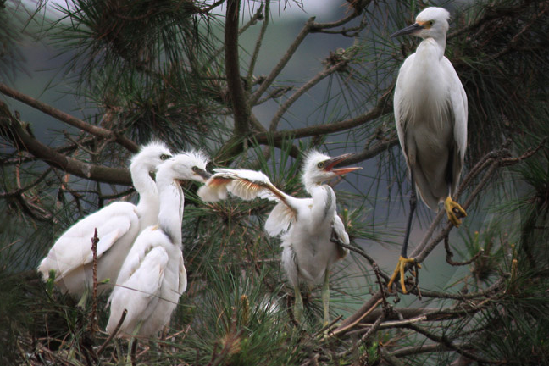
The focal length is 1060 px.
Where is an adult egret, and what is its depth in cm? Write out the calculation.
Pixel: (431, 122)
Edge pixels: (406, 292), (431, 8)
Apparent span = sqrt((431 - 406)^2 + (292 - 8)^2) = 285 px
Physical span: about 57.9 cm
Depth = focal length * physical span / apparent span = 1060 * 57.9 / 285 = 215.3 cm
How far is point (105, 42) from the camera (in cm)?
231.3
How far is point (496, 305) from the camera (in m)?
1.899
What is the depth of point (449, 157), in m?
2.234
